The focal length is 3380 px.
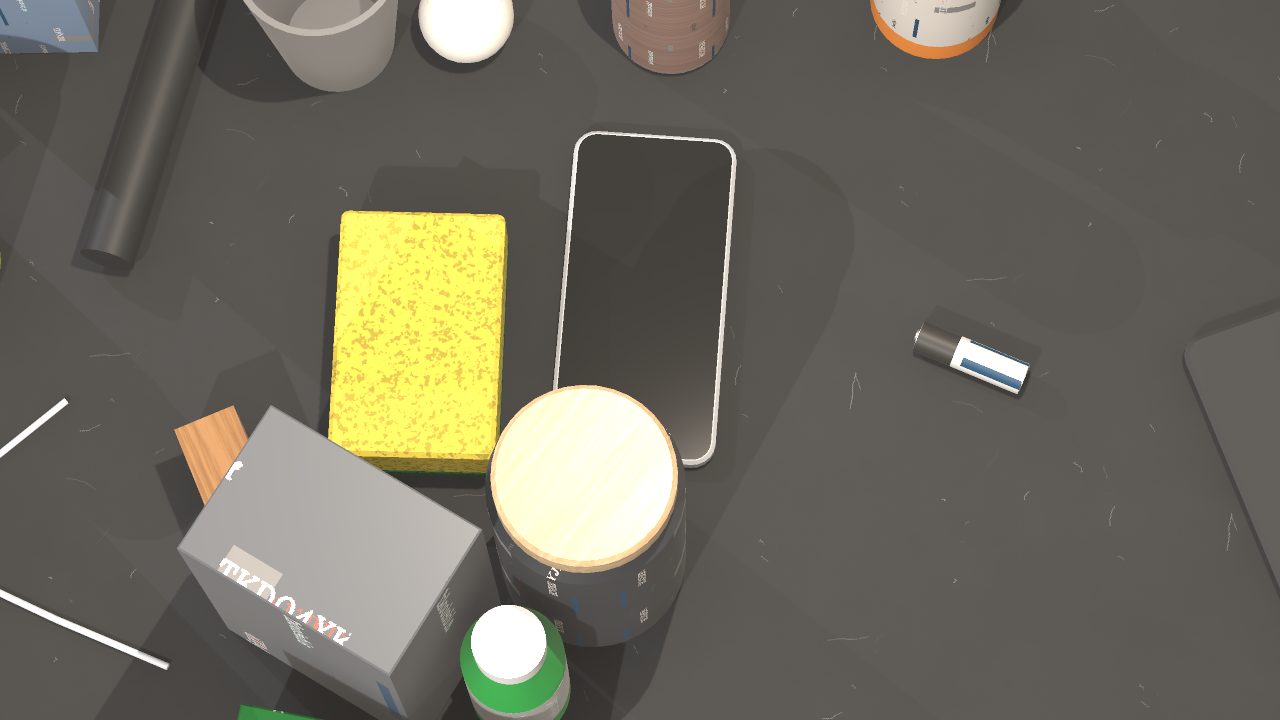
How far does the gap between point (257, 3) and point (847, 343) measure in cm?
29.8

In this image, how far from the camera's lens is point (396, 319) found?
57.69 inches

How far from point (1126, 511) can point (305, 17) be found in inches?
16.95

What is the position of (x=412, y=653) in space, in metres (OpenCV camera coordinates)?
(-0.089, 0.114, 1.316)

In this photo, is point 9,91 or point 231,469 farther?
point 9,91

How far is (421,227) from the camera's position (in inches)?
58.14

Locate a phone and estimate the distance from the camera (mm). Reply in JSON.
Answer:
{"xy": [649, 277], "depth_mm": 1495}

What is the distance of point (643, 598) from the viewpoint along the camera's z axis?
4.559 ft

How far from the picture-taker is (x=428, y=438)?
4.758 feet

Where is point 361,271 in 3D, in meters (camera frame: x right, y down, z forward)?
(-0.121, -0.038, 1.472)

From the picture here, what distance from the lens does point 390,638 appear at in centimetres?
130.1

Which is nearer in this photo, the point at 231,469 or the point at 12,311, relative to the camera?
the point at 231,469

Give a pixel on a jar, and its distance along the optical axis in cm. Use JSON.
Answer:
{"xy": [589, 513], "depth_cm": 131.9}

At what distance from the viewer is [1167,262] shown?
1.503 meters

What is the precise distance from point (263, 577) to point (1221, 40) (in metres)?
0.519

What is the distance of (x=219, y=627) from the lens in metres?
1.463

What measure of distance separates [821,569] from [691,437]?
0.264ft

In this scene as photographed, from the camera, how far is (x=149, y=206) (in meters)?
1.499
